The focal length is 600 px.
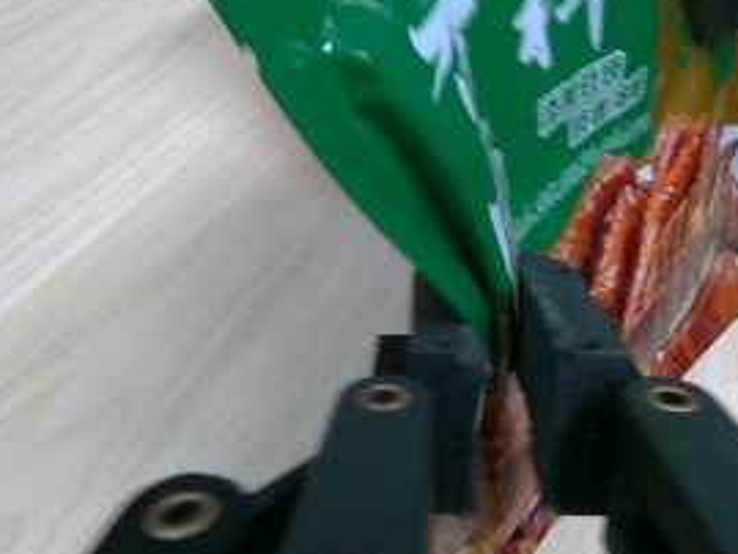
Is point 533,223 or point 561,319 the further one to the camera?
point 533,223

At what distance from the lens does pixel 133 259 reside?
0.219 metres

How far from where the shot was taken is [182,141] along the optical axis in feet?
0.819

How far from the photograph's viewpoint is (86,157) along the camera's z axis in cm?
24.5

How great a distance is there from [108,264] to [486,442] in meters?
0.167

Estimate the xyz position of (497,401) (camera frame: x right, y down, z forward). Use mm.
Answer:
(21, 20, 95)

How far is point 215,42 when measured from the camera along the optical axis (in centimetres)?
28.3

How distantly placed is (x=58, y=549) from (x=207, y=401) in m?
0.052

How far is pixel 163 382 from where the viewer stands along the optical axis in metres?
0.194

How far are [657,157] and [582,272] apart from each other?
0.131 feet

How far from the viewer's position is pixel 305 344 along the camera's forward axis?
20.1 centimetres

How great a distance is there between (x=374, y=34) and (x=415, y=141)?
1.4 centimetres

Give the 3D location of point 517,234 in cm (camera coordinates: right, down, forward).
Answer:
(2.7, -0.8, 10.5)

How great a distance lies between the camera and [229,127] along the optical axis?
25.4 centimetres

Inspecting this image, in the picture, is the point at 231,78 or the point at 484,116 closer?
the point at 484,116

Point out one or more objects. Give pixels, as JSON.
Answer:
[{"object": "green film", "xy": [462, 113]}]

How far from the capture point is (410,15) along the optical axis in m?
0.074

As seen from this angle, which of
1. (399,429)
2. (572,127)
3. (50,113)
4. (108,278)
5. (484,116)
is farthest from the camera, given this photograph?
(50,113)
